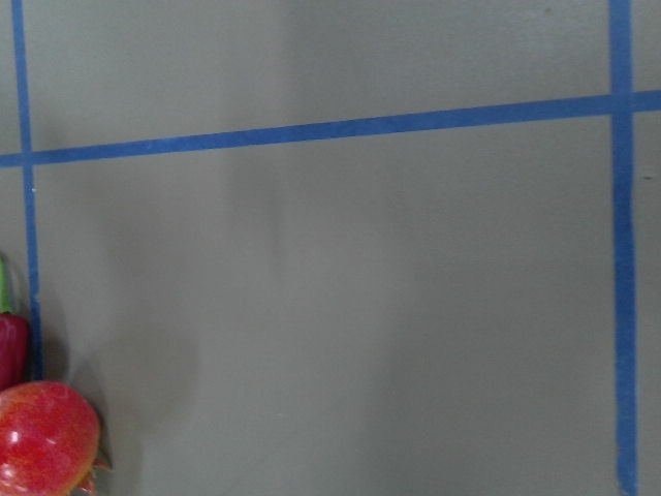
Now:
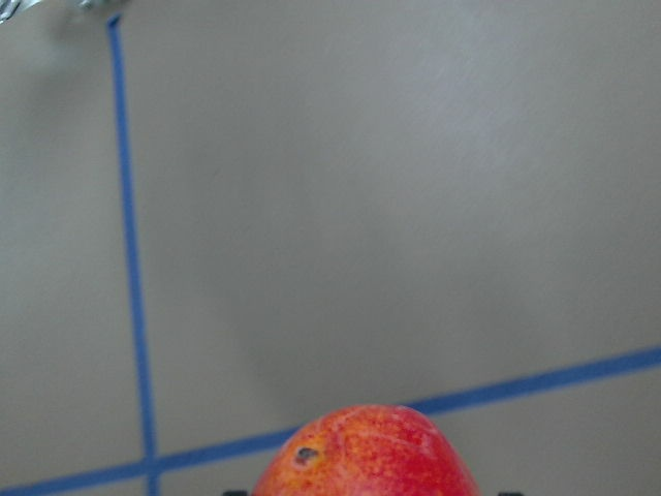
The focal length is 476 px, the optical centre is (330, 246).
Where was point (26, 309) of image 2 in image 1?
out of view
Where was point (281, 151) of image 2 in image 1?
out of view
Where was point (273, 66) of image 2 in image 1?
out of view
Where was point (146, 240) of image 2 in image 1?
out of view
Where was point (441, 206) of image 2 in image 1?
out of view
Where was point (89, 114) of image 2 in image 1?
out of view
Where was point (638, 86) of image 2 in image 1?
out of view
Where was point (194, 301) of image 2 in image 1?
out of view
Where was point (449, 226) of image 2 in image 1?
out of view
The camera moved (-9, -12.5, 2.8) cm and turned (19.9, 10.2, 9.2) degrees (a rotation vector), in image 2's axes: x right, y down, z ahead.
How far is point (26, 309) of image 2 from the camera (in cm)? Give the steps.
In image 1: out of view, so can't triangulate
Depth by eye ≈ 32.8 cm
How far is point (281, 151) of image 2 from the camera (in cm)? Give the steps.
In image 1: out of view, so can't triangulate
Depth by eye ≈ 33.3 cm
